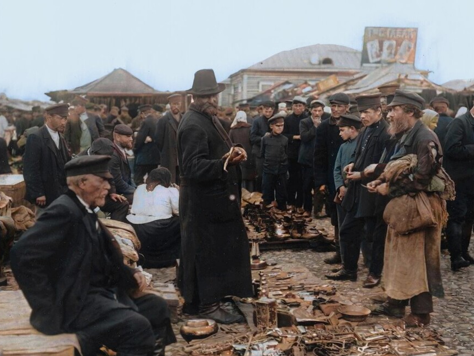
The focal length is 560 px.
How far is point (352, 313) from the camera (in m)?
5.227
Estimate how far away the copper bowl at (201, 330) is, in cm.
474.2
